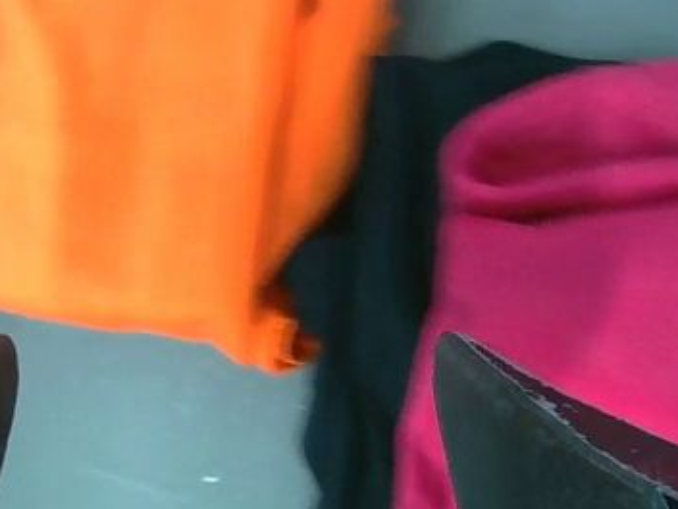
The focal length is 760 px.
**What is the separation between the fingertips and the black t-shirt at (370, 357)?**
roughly 0.080 metres

